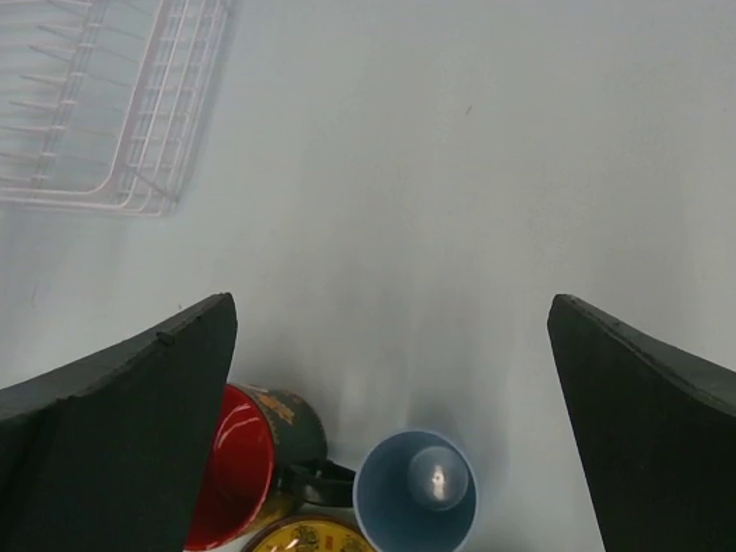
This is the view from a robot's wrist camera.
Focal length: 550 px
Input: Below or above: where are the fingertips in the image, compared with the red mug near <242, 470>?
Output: In the image, the fingertips are above the red mug near <242, 470>.
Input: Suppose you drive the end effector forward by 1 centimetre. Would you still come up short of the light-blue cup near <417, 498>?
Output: Yes.
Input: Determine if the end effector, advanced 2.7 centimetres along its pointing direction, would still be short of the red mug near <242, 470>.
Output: Yes.
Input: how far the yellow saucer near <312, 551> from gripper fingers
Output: That's about 36.5 centimetres.
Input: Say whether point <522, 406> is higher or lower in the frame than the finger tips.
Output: In the frame, point <522, 406> appears lower than the finger tips.
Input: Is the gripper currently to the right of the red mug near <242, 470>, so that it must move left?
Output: Yes.
